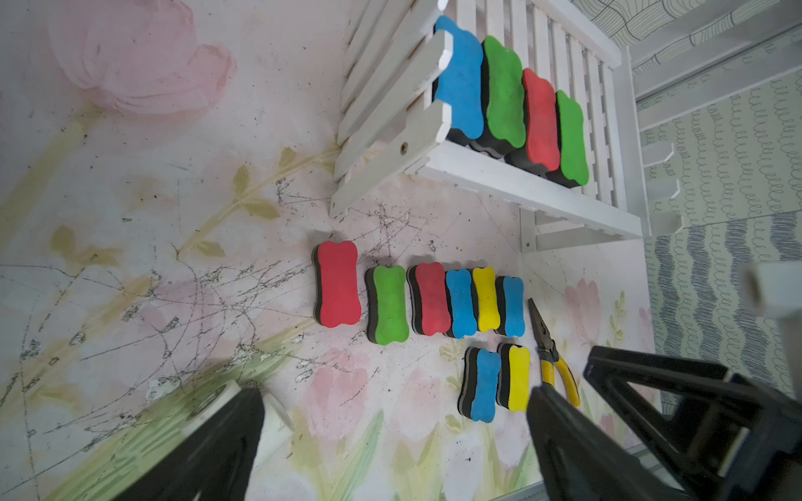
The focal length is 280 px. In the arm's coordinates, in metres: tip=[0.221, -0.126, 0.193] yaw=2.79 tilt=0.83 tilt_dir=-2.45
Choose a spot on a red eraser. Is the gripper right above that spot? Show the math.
Red eraser: at (338, 308)
Going straight down, the gripper lands at: (297, 347)
Offset right in the picture ≈ 0.029 m
Offset up in the picture ≈ 0.031 m
Picture right, in the arm's axes = (cos(yaw), sin(yaw)) = (cos(2.79), sin(2.79)) = (-0.939, 0.344)
Picture up, in the arm's axes = (-sin(yaw), cos(yaw)) = (-0.344, -0.939)
Move = offset right × picture right + offset up × picture up = 0.029 × (-0.939, 0.344) + 0.031 × (-0.344, -0.939) = (-0.038, -0.019) m
Goal = tip + move = (0.221, -0.126) + (-0.038, -0.019) = (0.183, -0.145) m
Distance to move = √((-0.038)² + (-0.019)²) = 0.042 m
Lined up (within 0.02 m)? 0.042 ≥ 0.02, so no
